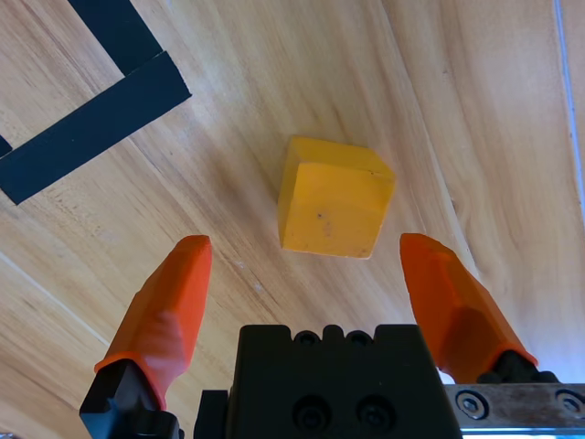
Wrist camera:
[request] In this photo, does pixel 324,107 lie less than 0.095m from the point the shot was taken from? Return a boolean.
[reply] False
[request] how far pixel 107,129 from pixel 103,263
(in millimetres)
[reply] 74mm.
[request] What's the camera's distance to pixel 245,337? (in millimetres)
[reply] 80mm.
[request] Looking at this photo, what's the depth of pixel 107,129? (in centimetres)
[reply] 15.9cm.
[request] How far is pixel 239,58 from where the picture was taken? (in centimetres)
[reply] 15.0cm.
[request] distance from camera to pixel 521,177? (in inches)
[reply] 7.4in.
